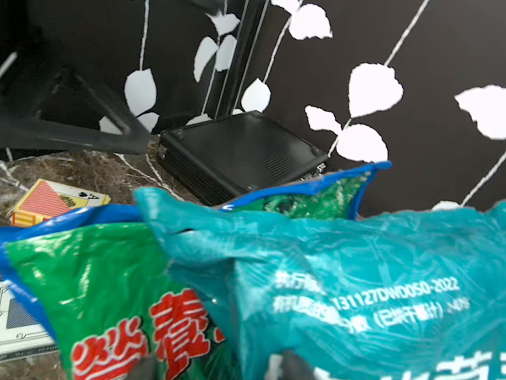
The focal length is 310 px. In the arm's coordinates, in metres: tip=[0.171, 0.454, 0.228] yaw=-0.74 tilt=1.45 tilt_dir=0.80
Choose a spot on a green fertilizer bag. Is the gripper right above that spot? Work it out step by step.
Green fertilizer bag: pixel (118, 312)
Going straight down, the gripper lands at: (218, 367)
Gap right in the image ≈ -0.036 m
Gap up in the image ≈ 0.025 m
Image right, in the arm's axes = (cos(yaw), sin(yaw)) = (cos(-0.74), sin(-0.74)) = (0.738, -0.674)
Image up, in the arm's axes = (-sin(yaw), cos(yaw)) = (0.674, 0.738)
Move = gap right * image right + gap up * image up = -0.036 * (0.738, -0.674) + 0.025 * (0.674, 0.738) = (-0.010, 0.043) m
Goal = tip + move = (0.171, 0.454) + (-0.010, 0.043) = (0.161, 0.497) m
Distance to move = sqrt((-0.010)^2 + 0.043^2) = 0.044 m
Lined up (within 0.02 m)? 0.044 >= 0.02, so no
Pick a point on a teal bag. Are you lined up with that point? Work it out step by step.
Teal bag: pixel (420, 306)
Going straight down, the gripper lands at: (218, 367)
Gap right in the image ≈ 0.050 m
Gap up in the image ≈ 0.005 m
Image right, in the arm's axes = (cos(yaw), sin(yaw)) = (cos(-0.74), sin(-0.74)) = (0.738, -0.674)
Image up, in the arm's axes = (-sin(yaw), cos(yaw)) = (0.674, 0.738)
Move = gap right * image right + gap up * image up = 0.050 * (0.738, -0.674) + 0.005 * (0.674, 0.738) = (0.040, -0.030) m
Goal = tip + move = (0.171, 0.454) + (0.040, -0.030) = (0.211, 0.424) m
Distance to move = sqrt(0.040^2 + (-0.030)^2) = 0.050 m
Lined up (within 0.02 m)? 0.050 >= 0.02, so no
